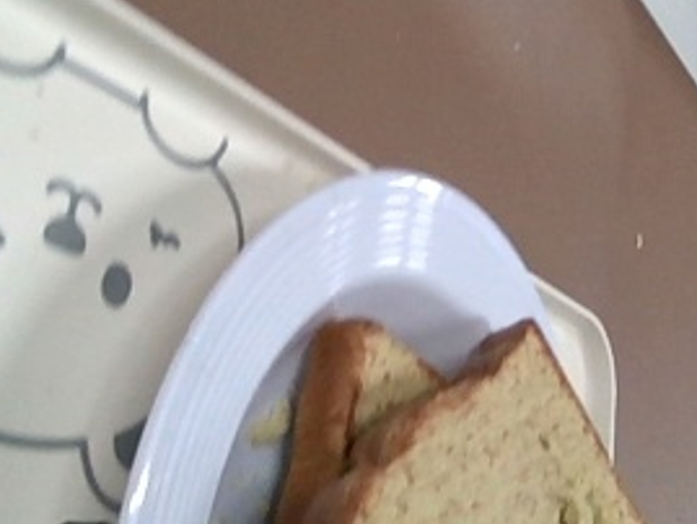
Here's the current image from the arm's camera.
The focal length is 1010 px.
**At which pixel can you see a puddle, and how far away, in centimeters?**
Not in this picture

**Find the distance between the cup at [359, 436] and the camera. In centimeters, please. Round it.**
No cup in this image

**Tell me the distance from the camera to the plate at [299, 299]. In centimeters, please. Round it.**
26 centimeters

